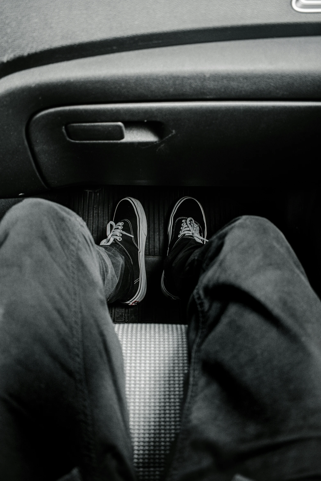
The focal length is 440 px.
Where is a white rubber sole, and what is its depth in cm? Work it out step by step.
Pixel: (141, 249)
Endpoints: (139, 201), (140, 301)
Apparent span = √((140 − 139)² + (301 − 201)²) = 100 px
Actual span ≈ 25.9 cm
Depth = focal length × actual span ÷ apparent span = 440 × 25.9 ÷ 100 = 114.0 cm
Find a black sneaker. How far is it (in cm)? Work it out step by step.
Pixel: (130, 242)
Endpoints: (125, 197), (137, 302)
Apparent span = √((137 − 125)² + (302 − 197)²) = 106 px
Actual span ≈ 27.1 cm
Depth = focal length × actual span ÷ apparent span = 440 × 27.1 ÷ 106 = 112.5 cm
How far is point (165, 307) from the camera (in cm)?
108.8
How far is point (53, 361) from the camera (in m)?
0.640
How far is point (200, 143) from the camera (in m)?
0.807
